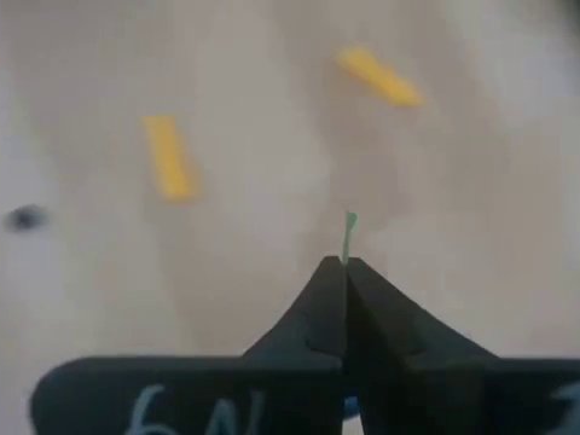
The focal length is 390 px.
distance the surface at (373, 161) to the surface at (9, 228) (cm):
26.5
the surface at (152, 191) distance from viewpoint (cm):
28.6
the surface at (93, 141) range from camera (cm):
29.1
